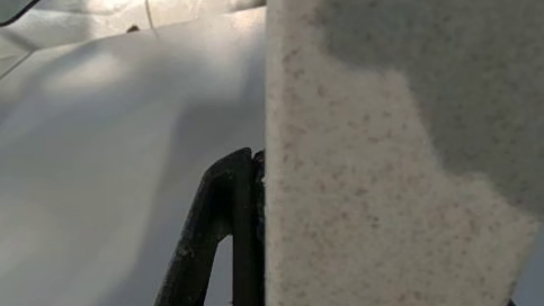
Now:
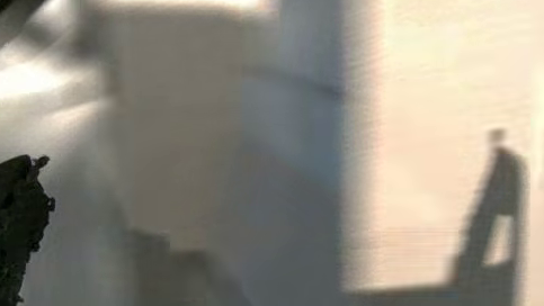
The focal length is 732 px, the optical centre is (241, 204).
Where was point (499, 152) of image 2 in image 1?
out of view
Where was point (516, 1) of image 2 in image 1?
out of view
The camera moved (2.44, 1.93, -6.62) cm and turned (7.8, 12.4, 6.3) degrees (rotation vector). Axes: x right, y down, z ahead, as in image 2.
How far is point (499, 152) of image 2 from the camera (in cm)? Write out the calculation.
In image 1: out of view, so can't triangulate
Estimated depth ≈ 15.6 cm
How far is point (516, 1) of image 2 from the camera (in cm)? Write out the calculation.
In image 1: out of view, so can't triangulate
Estimated depth ≈ 14.8 cm
